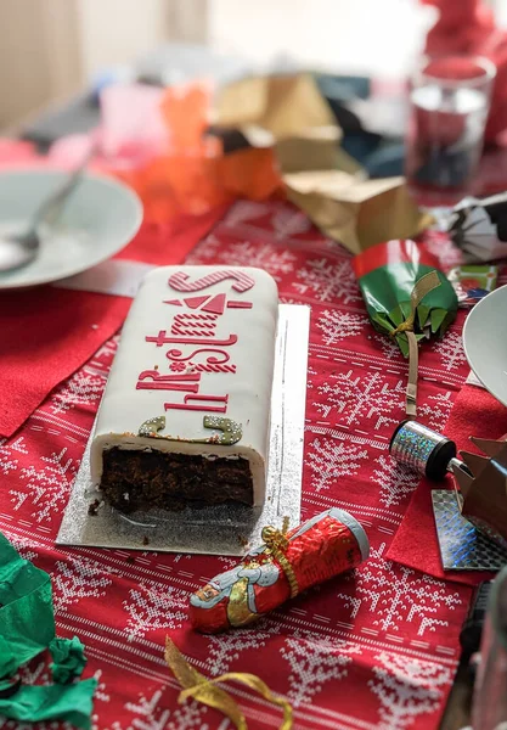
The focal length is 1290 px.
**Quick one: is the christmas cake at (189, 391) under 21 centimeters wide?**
Yes

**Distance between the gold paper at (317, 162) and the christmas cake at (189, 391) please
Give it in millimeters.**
About 360 millimeters, straight-line.

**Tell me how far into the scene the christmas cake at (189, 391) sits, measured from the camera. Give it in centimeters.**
73 centimeters or so.

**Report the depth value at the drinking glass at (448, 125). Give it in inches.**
39 inches from the camera.

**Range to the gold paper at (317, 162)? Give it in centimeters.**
103 centimeters, roughly.

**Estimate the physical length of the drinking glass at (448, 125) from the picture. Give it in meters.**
0.12 meters end to end.

